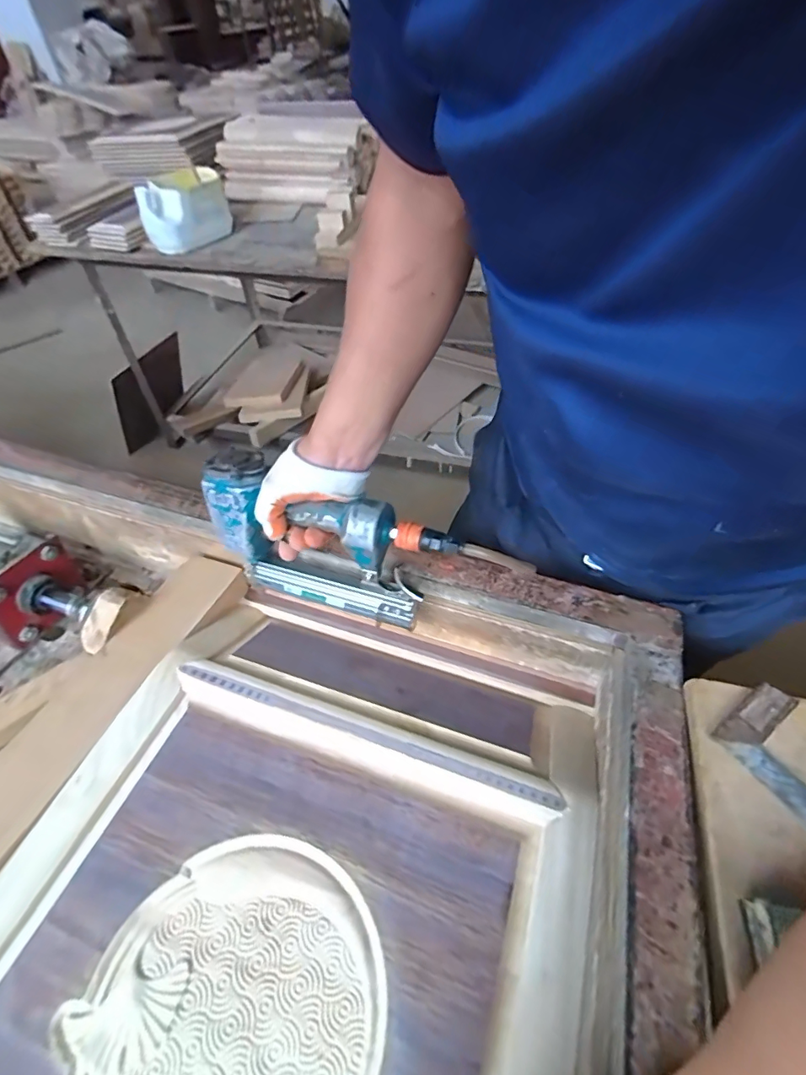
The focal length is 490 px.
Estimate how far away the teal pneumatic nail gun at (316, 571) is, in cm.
49.7
